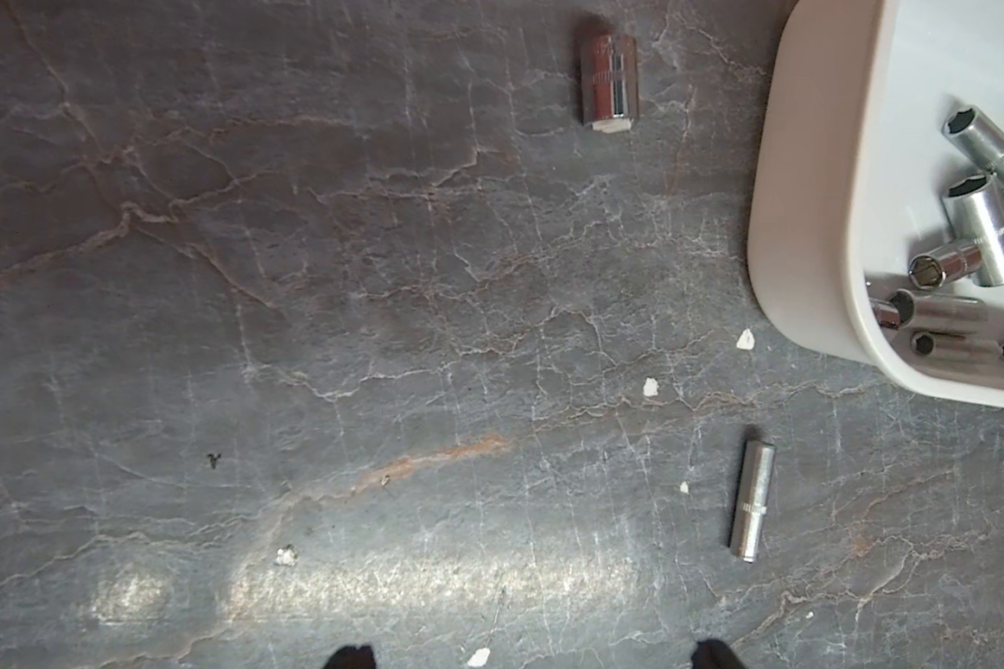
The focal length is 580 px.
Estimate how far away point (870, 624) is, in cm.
28.5
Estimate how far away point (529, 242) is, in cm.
20.9
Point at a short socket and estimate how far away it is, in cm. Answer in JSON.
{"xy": [977, 207], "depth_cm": 25.8}
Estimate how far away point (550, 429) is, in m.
0.22
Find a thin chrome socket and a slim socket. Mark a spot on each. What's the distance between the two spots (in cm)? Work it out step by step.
Thin chrome socket: at (758, 451), depth ~ 24.2 cm
Slim socket: at (954, 315), depth ~ 26.1 cm
Gap in the image plane ~ 11.0 cm
Depth gap = 26.1 - 24.2 = 1.9 cm
Distance = sqrt(gap in the image plane**2 + depth gap**2) = sqrt(11.0**2 + 1.9**2) = 11.2 cm
